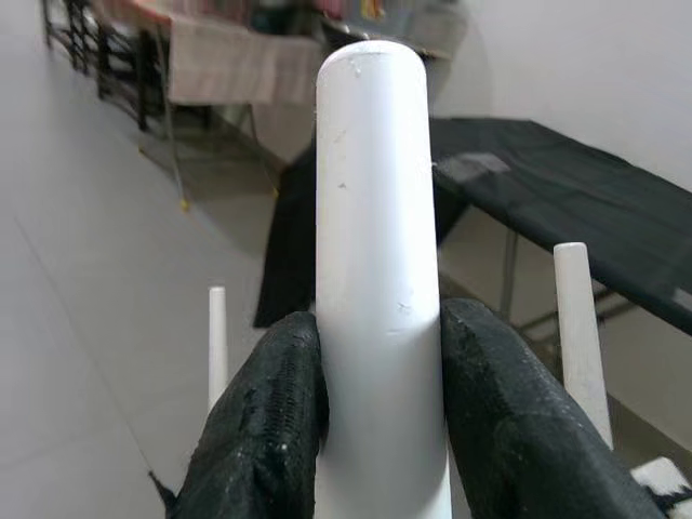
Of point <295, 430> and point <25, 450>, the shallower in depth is point <295, 430>.
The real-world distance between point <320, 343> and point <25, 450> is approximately 40.9 in.
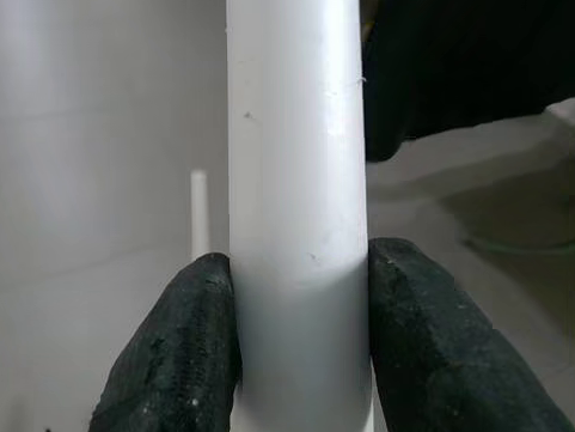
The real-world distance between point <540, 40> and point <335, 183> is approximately 36.7 in.
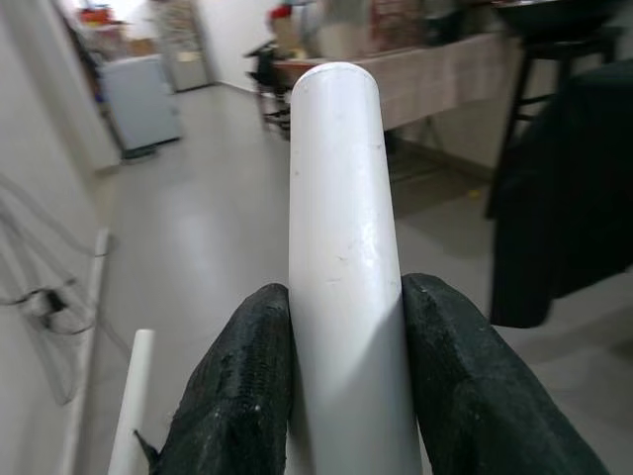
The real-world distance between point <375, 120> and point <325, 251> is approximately 1.6 in.
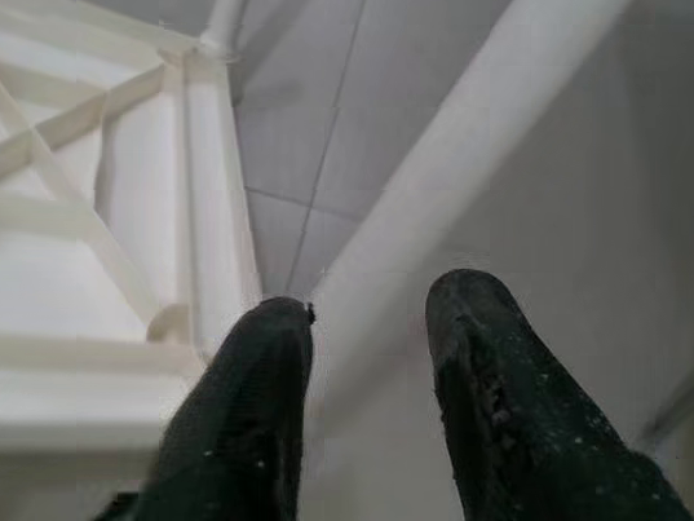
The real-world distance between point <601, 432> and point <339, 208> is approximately 27.1 in.
